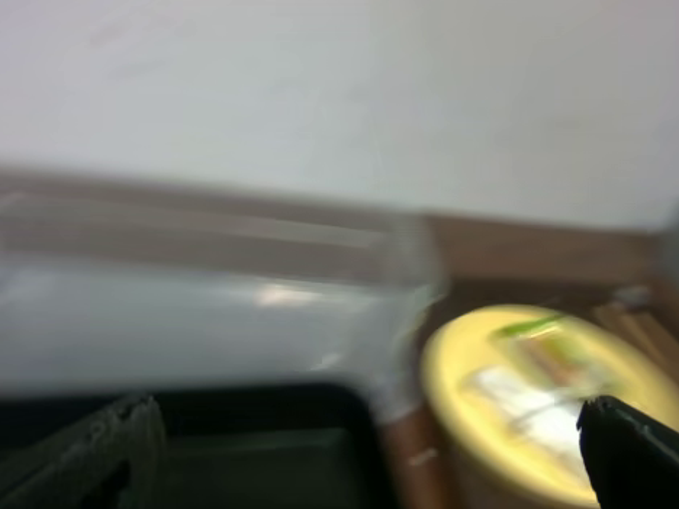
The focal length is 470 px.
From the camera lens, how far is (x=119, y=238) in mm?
365

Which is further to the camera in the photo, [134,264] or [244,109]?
[244,109]

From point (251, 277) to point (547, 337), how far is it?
0.256 meters

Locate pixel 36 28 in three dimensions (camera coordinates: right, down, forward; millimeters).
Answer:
(-301, -226, 489)

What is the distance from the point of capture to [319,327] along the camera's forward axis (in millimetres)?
383

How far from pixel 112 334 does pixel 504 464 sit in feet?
0.897

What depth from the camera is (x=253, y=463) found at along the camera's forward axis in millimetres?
273

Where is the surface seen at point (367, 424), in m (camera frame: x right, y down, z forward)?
(0.017, 0.097, 0.269)

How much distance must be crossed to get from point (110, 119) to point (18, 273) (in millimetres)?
236

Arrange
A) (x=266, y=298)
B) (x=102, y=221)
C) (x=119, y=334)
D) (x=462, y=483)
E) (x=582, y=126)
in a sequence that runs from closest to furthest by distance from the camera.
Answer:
1. (x=462, y=483)
2. (x=119, y=334)
3. (x=102, y=221)
4. (x=266, y=298)
5. (x=582, y=126)

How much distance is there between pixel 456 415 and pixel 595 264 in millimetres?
358

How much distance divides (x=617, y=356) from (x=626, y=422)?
34.8cm

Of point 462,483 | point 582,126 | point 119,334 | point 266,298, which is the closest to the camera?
point 462,483

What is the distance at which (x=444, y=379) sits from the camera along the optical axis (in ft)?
1.125

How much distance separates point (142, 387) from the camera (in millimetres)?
287

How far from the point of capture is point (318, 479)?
0.881ft

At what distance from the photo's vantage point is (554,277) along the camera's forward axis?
0.524 metres

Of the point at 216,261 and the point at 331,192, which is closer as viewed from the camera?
the point at 216,261

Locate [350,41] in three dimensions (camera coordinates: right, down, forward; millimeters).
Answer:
(13, -235, 519)

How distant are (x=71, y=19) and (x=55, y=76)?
0.200 feet

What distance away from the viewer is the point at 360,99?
55.0 centimetres

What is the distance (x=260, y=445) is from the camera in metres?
0.282

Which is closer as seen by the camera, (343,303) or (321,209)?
(343,303)
